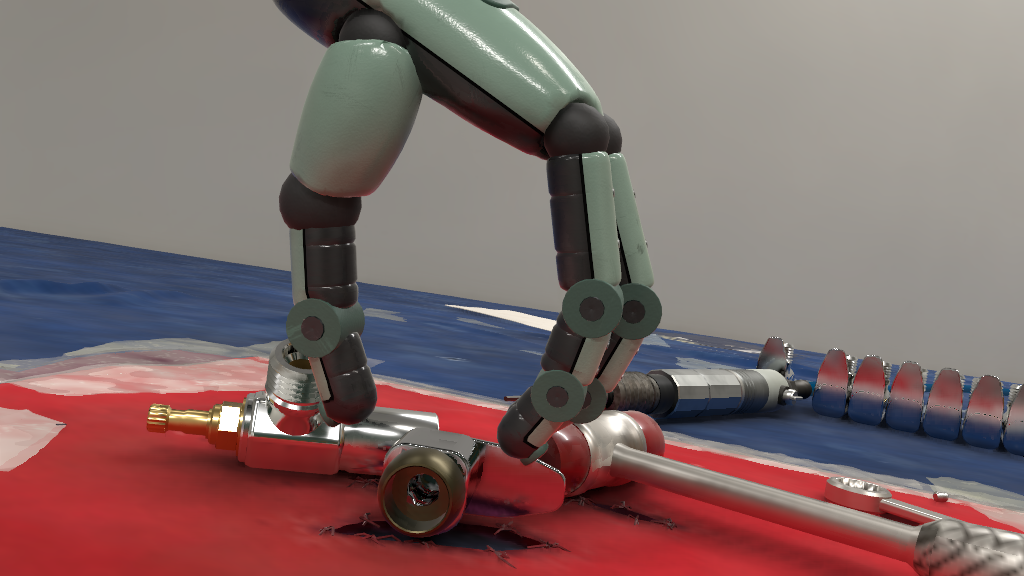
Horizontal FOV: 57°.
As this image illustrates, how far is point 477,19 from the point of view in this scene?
205 millimetres

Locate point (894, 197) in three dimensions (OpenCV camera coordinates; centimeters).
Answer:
(53.0, -12.6, 131.9)

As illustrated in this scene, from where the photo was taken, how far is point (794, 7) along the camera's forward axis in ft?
4.341

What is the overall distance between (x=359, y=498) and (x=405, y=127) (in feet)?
0.329

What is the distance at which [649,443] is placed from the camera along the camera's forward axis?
0.997 ft

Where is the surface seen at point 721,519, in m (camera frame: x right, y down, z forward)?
(0.063, 0.069, 0.285)

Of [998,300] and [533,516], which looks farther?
[998,300]

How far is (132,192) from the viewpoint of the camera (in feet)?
4.620

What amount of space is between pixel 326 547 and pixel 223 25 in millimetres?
1318

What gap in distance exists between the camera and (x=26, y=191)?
1422 millimetres

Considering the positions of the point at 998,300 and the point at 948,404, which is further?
the point at 998,300

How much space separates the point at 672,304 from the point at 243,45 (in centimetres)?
72.7

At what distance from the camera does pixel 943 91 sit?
131.0 cm

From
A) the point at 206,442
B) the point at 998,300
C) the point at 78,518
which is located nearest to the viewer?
the point at 78,518

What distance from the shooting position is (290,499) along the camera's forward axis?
241mm

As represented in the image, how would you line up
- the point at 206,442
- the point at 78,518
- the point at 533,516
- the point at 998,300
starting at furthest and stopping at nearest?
the point at 998,300 → the point at 206,442 → the point at 533,516 → the point at 78,518

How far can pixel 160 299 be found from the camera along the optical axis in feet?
2.337

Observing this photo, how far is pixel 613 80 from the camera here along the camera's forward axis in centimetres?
134.6

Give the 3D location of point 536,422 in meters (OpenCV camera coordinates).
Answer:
(0.006, 0.030, 0.214)

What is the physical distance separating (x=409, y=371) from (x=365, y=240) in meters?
0.869

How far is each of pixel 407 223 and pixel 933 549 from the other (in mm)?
1186

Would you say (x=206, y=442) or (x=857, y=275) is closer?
(x=206, y=442)

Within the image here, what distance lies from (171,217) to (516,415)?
129.7 centimetres
